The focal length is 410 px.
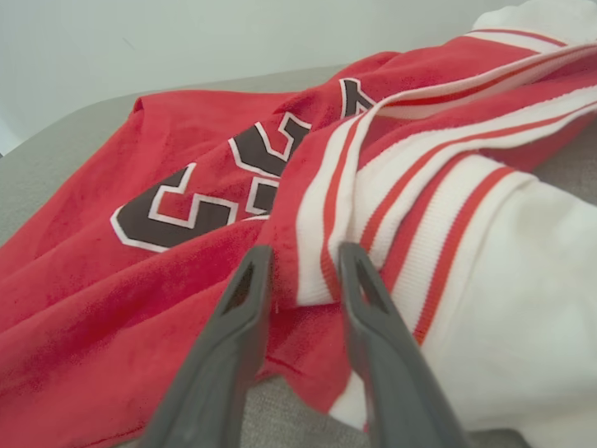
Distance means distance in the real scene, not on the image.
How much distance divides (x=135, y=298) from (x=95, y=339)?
0.023 metres

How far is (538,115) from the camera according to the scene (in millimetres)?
135

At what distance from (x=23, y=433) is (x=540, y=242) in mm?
188

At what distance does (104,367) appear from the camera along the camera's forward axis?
148mm

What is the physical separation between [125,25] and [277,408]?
693mm

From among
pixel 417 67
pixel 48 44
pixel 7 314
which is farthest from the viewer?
pixel 48 44

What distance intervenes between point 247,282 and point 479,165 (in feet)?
0.239

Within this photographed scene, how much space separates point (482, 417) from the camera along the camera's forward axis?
89 millimetres

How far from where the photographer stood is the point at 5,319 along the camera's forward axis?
0.179m

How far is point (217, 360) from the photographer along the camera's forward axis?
0.238ft

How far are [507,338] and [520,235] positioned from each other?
27 millimetres

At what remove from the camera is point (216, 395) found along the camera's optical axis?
6.6cm

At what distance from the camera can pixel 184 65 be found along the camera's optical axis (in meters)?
0.646

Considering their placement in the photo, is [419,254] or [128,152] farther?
[128,152]

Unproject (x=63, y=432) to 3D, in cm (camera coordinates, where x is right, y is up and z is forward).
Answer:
(-8.3, -7.4, 13.9)

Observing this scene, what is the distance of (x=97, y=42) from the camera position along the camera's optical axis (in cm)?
69.5

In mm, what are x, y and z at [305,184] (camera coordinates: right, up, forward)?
(3, 13, 129)

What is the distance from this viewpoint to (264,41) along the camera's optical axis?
22.00 inches

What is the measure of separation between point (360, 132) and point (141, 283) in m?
0.100

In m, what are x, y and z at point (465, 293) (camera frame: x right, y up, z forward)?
(0.041, -0.017, 0.094)

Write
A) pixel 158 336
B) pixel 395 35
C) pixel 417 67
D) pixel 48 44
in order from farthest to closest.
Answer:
pixel 48 44 > pixel 395 35 > pixel 417 67 > pixel 158 336

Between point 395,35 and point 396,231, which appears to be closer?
point 396,231
